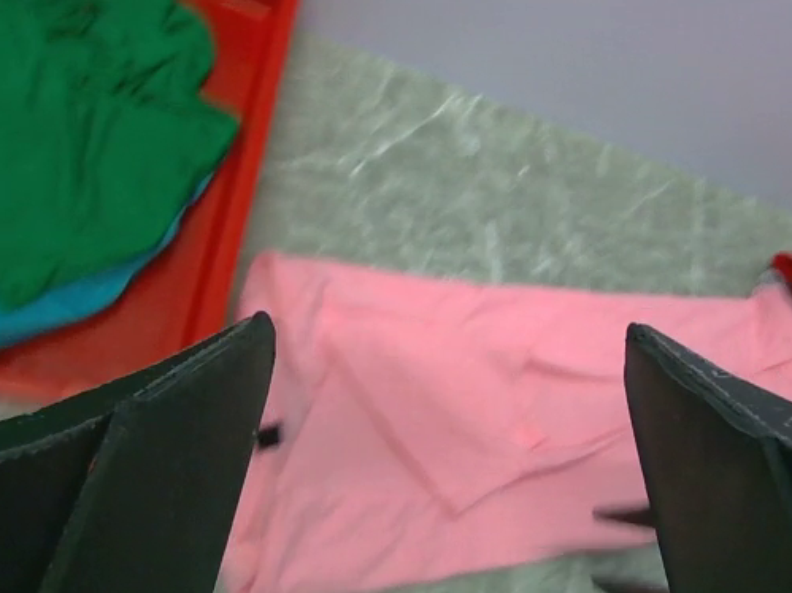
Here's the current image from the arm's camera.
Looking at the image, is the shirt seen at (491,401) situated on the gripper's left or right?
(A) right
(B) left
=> A
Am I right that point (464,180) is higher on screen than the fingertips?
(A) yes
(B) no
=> A
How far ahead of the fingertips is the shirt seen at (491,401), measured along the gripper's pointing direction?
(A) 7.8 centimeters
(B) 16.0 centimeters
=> B
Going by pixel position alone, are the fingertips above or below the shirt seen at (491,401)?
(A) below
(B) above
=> B
